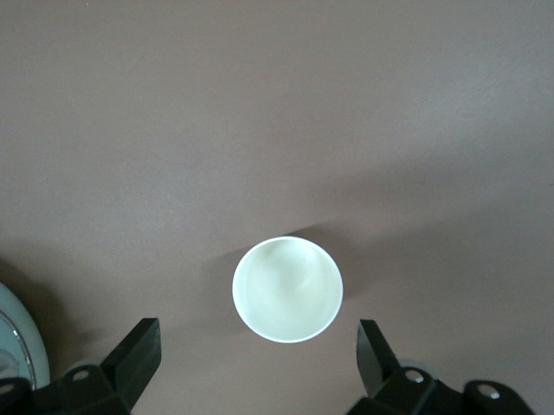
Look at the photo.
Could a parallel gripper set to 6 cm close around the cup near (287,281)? No
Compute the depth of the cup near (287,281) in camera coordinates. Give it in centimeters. 31.1 cm
